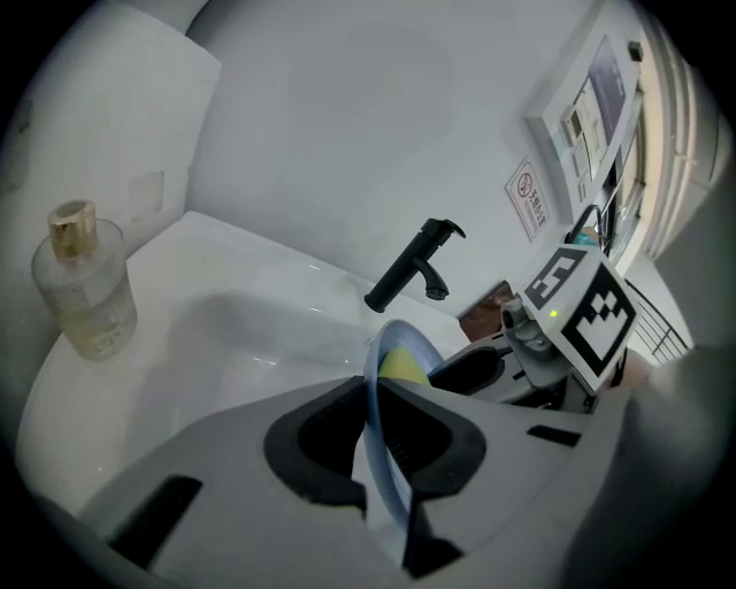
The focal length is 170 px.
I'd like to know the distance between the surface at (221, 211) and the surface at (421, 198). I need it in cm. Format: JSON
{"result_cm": 35.4}
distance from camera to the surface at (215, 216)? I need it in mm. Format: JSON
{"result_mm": 219}
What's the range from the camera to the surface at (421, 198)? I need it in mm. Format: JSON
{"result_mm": 301}
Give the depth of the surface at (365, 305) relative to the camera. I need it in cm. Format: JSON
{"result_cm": 30.1}
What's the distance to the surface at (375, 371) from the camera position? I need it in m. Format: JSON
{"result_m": 0.112}
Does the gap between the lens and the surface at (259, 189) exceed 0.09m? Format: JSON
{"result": true}
